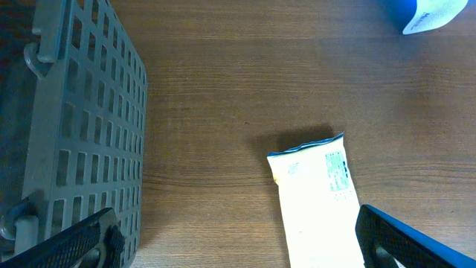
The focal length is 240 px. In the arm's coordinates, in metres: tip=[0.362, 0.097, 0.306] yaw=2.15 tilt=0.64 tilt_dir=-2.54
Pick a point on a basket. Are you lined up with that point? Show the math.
Basket: at (74, 112)
Spot straight below the gripper: (241, 189)
Offset right in the image ≈ -0.138 m
Offset up in the image ≈ 0.069 m
Image right, in the arm's axes = (cos(yaw), sin(yaw)) = (cos(2.15), sin(2.15)) = (-0.547, 0.837)
Image up, in the arm's axes = (-sin(yaw), cos(yaw)) = (-0.837, -0.547)
Move = offset right × image right + offset up × image up = -0.138 × (-0.547, 0.837) + 0.069 × (-0.837, -0.547) = (0.018, -0.153) m
Goal = tip + move = (0.362, 0.097) + (0.018, -0.153) = (0.380, -0.056) m
Length of the move = √(0.018² + (-0.153)²) = 0.154 m
Lined up (within 0.02 m)? 0.154 ≥ 0.02, so no
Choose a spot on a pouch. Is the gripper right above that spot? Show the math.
Pouch: at (316, 201)
Spot straight below the gripper: (241, 189)
Offset right in the image ≈ 0.118 m
Offset up in the image ≈ -0.017 m
Image right, in the arm's axes = (cos(yaw), sin(yaw)) = (cos(2.15), sin(2.15)) = (-0.547, 0.837)
Image up, in the arm's axes = (-sin(yaw), cos(yaw)) = (-0.837, -0.547)
Move = offset right × image right + offset up × image up = 0.118 × (-0.547, 0.837) + (-0.017) × (-0.837, -0.547) = (-0.050, 0.108) m
Goal = tip + move = (0.362, 0.097) + (-0.050, 0.108) = (0.312, 0.205) m
Length of the move = √((-0.050)² + 0.108²) = 0.119 m
Lined up (within 0.02 m)? 0.119 ≥ 0.02, so no
